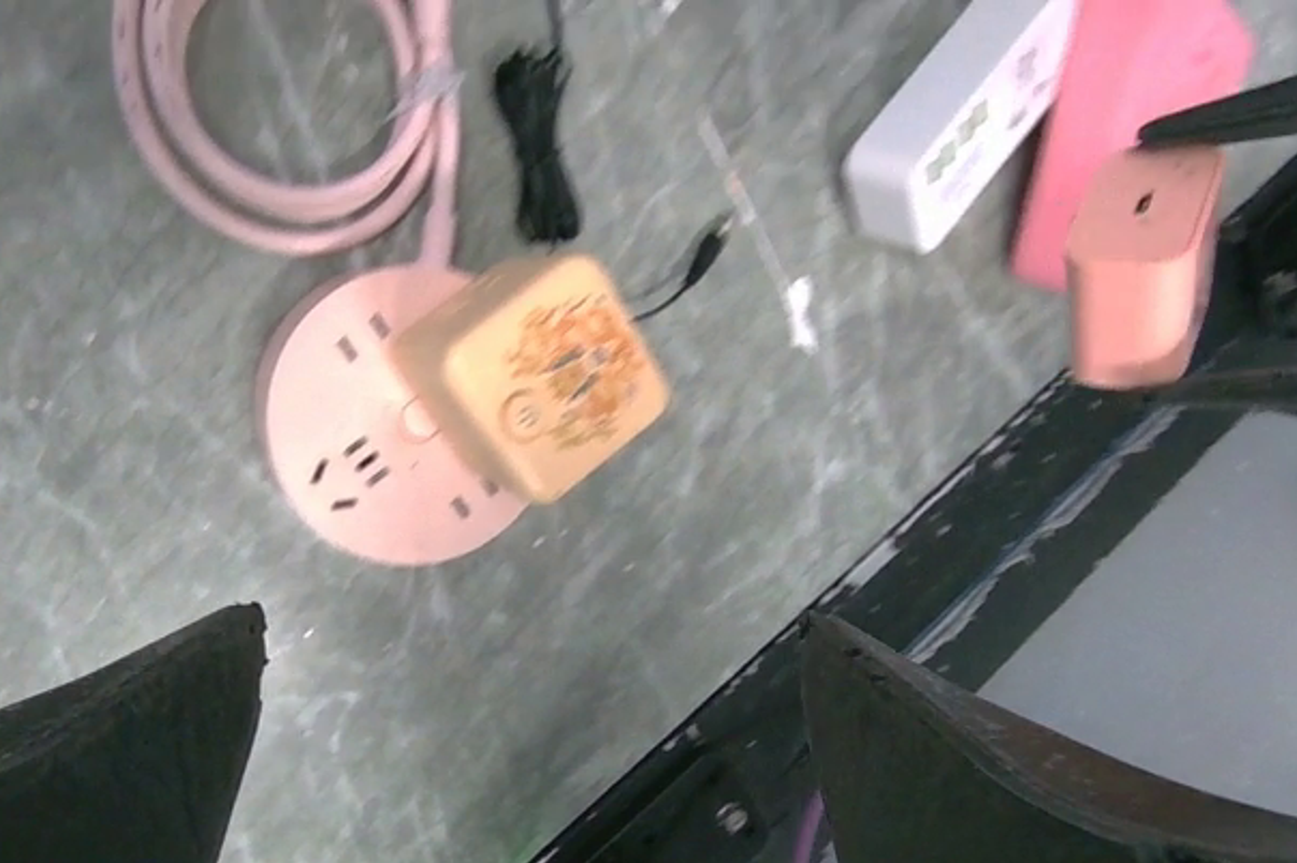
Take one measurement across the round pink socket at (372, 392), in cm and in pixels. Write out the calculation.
Real size: about 9.7 cm
Endpoints: (344, 280), (416, 565)
Apparent size = sqrt((416 - 344)^2 + (565 - 280)^2) = 294 px
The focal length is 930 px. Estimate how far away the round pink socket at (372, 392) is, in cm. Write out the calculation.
Depth = focal length * real size / apparent size = 930 * 9.7 / 294 = 30.7 cm
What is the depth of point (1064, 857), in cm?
7.1
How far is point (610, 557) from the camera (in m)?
0.389
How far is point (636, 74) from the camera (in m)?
0.345
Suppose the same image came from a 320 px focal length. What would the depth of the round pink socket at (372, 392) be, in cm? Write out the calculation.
Depth = focal length * real size / apparent size = 320 * 9.7 / 294 = 10.6 cm
